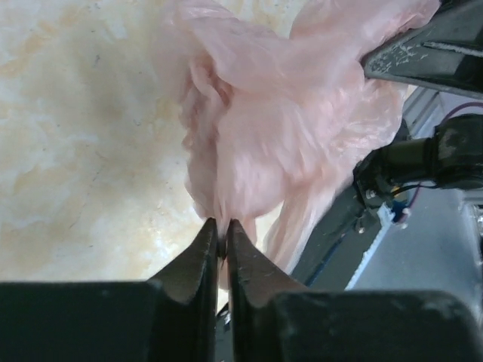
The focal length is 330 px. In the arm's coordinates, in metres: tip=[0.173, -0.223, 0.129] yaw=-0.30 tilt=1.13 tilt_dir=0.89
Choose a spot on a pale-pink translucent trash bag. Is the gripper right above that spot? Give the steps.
Pale-pink translucent trash bag: at (287, 117)
Spot straight below the gripper: (124, 222)
Offset right in the image ≈ 0.022 m
Offset up in the image ≈ 0.050 m
Image right, in the arm's axes = (cos(yaw), sin(yaw)) = (cos(-0.30), sin(-0.30)) = (0.955, -0.296)
Image up, in the arm's axes = (-sin(yaw), cos(yaw)) = (0.296, 0.955)
Move = offset right * image right + offset up * image up = 0.022 * (0.955, -0.296) + 0.050 * (0.296, 0.955) = (0.036, 0.041) m
Target = tip + move = (0.173, -0.223) + (0.036, 0.041) = (0.209, -0.182) m
Length of the move = sqrt(0.036^2 + 0.041^2) = 0.055 m
Lined up (within 0.02 m)? 0.055 >= 0.02, so no
